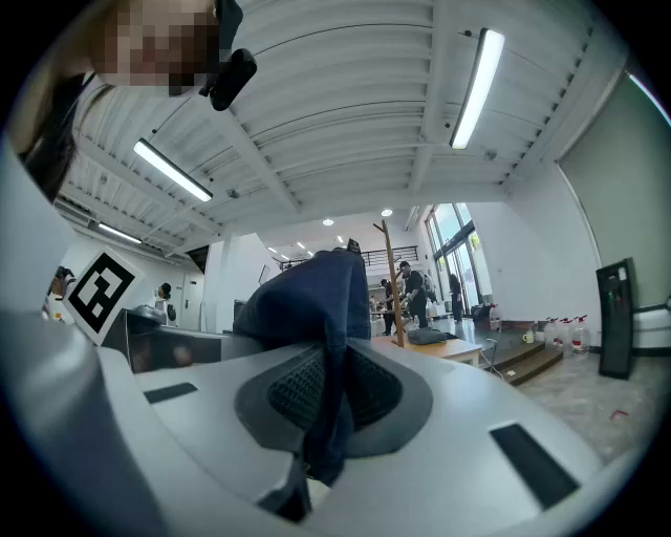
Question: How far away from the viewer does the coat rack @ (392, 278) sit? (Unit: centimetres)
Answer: 93 centimetres.

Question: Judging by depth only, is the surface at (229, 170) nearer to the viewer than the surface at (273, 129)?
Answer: No.

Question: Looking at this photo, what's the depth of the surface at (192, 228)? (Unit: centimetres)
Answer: 288 centimetres.

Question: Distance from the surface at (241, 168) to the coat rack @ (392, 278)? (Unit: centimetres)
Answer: 224 centimetres.

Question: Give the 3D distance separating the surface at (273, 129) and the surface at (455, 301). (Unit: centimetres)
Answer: 580 centimetres.

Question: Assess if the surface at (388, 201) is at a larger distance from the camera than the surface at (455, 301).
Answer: No.

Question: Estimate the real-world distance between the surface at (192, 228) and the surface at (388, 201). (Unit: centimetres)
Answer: 422 centimetres.

